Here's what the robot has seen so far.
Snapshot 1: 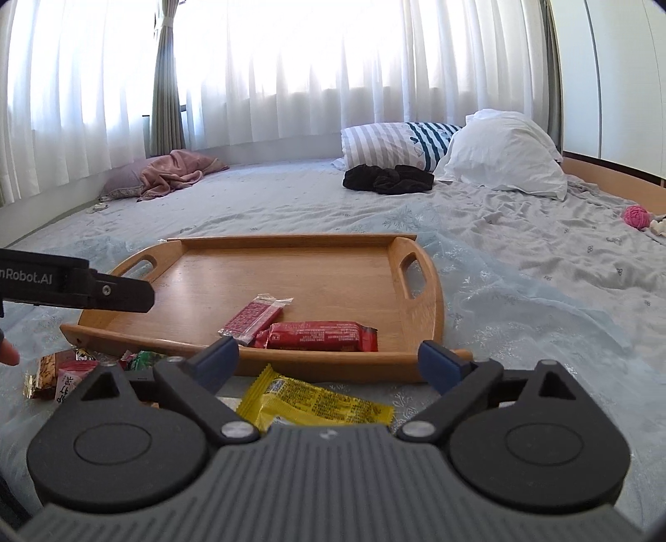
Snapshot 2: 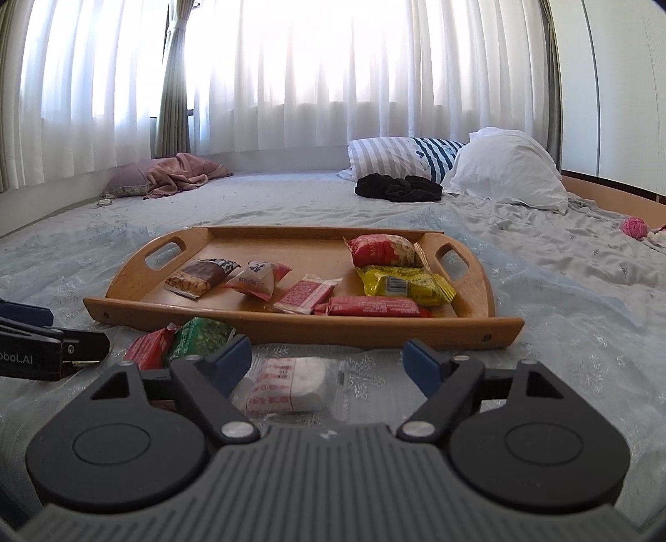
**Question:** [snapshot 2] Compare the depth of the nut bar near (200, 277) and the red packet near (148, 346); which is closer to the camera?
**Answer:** The red packet.

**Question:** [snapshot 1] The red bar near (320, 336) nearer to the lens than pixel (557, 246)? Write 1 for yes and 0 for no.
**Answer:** 1

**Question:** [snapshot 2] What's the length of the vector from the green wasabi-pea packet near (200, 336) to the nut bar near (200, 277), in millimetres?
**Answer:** Approx. 115 mm.

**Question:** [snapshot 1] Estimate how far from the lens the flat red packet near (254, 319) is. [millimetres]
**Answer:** Approx. 257 mm.

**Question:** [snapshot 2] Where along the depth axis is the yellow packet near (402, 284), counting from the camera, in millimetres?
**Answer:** Approx. 252 mm.

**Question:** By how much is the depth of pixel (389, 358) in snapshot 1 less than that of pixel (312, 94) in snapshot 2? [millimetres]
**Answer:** 1348 mm.

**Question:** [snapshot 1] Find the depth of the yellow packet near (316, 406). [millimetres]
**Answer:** Approx. 166 mm.

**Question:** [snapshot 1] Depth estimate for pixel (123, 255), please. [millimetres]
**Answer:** Approx. 401 mm.

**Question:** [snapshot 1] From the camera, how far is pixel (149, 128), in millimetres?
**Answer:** Approx. 1421 mm.

